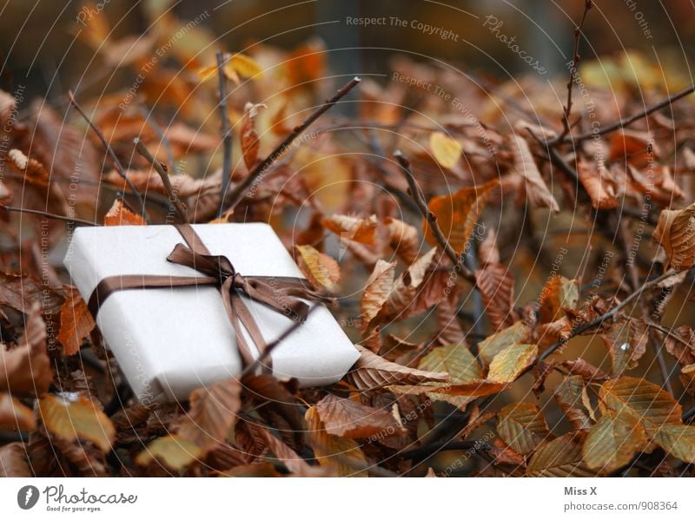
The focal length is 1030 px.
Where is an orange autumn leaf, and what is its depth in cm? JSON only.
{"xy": [458, 214], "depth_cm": 69.9}
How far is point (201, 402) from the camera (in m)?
0.550
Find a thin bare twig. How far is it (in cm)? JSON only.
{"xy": [641, 305], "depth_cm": 70.8}
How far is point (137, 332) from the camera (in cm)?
57.4
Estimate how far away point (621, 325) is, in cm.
65.4
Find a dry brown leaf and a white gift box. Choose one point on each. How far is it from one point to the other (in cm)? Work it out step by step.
Dry brown leaf: pixel (158, 186), depth ≈ 74.9 cm
White gift box: pixel (197, 314), depth ≈ 60.1 cm
Gap in the image plane ≈ 10.0 cm
Depth gap = 74.9 - 60.1 = 14.8 cm
Total distance = sqrt(gap in the image plane^2 + depth gap^2) = sqrt(10.0^2 + 14.8^2) = 17.9 cm
